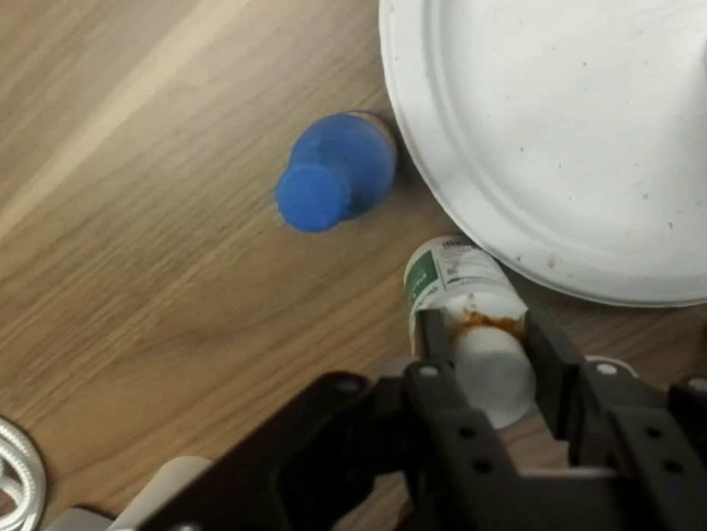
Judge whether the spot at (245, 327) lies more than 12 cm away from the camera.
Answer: Yep.
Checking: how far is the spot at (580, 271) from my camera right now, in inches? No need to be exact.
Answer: 9 in.
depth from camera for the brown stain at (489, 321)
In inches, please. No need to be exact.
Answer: 6 in.
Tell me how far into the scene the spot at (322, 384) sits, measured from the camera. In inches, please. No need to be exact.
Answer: 5 in.
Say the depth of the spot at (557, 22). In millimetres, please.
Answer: 207 mm.
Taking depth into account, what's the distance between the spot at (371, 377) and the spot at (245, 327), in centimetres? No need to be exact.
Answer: 6 cm.
